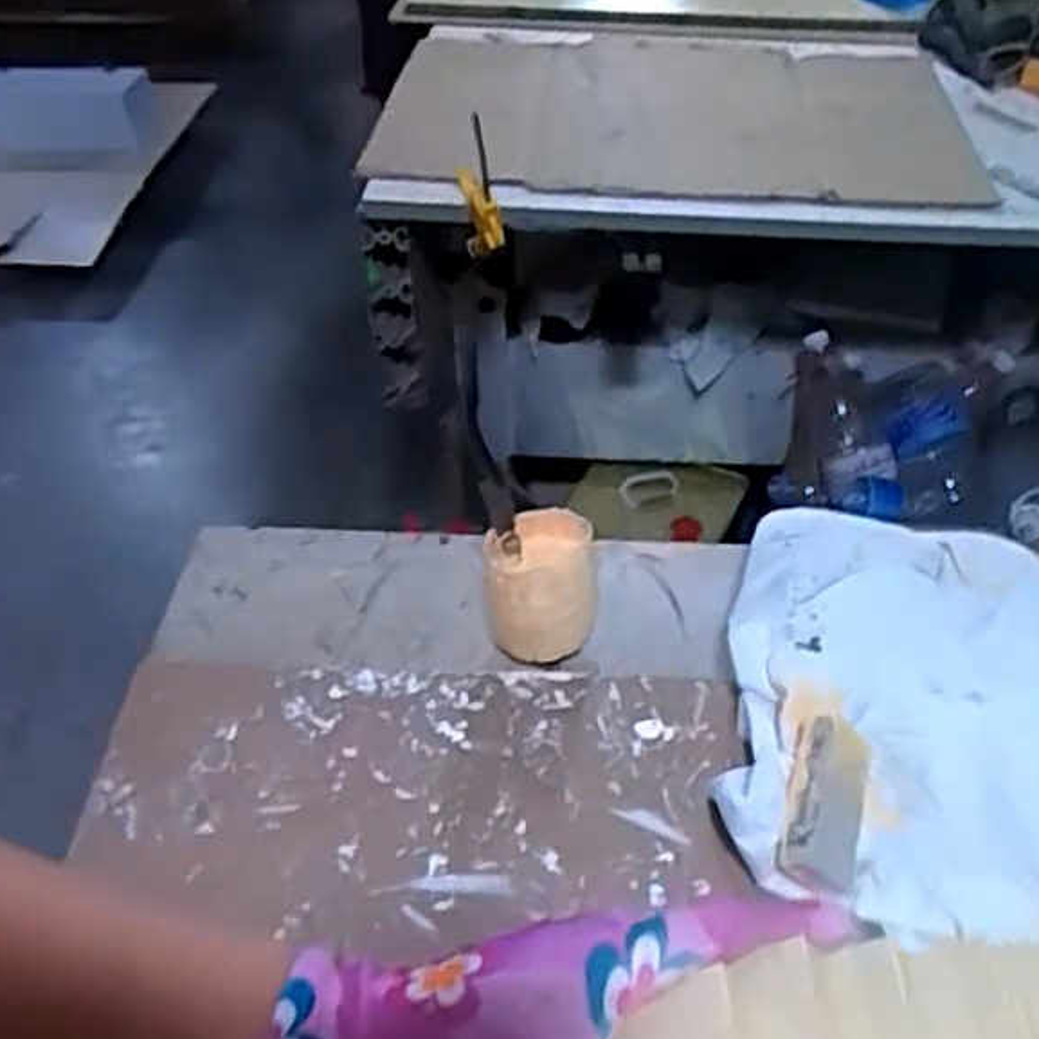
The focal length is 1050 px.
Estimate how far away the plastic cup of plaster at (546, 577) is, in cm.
55.0
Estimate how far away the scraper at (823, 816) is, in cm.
45.2
